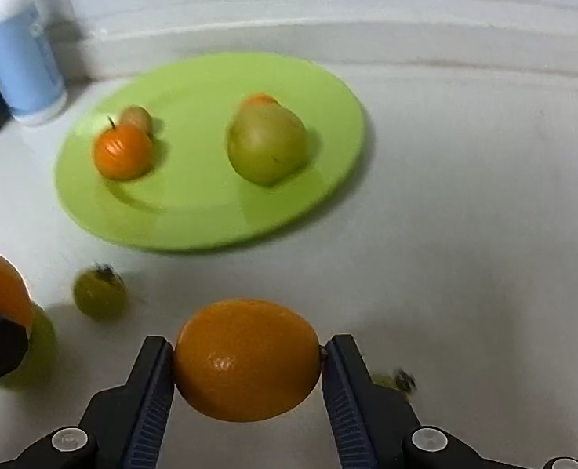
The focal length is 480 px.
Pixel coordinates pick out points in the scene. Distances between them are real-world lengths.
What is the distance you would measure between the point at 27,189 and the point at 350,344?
0.319m

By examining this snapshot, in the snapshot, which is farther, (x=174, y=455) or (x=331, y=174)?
(x=331, y=174)

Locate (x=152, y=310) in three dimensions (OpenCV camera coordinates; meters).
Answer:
(-0.074, 0.042, 0.253)

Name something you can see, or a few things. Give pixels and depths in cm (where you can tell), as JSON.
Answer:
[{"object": "smooth orange", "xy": [247, 358], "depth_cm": 10.9}, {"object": "green fruit", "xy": [38, 346]}]

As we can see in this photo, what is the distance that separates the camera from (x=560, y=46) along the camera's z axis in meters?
0.367

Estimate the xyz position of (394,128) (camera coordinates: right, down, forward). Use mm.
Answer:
(78, -77, 345)

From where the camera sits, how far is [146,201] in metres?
0.306

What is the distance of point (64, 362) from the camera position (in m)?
0.233

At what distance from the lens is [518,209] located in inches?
11.07

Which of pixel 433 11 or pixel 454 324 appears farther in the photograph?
pixel 433 11

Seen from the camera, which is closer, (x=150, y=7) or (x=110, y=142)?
(x=110, y=142)

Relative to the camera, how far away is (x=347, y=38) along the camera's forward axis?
39.6 centimetres

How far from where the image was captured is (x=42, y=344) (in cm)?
21.1

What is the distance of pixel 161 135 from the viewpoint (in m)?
0.355

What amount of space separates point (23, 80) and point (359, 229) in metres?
0.312

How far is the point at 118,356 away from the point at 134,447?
16.9 centimetres

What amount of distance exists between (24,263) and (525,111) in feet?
1.279

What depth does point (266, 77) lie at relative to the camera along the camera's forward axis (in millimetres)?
383
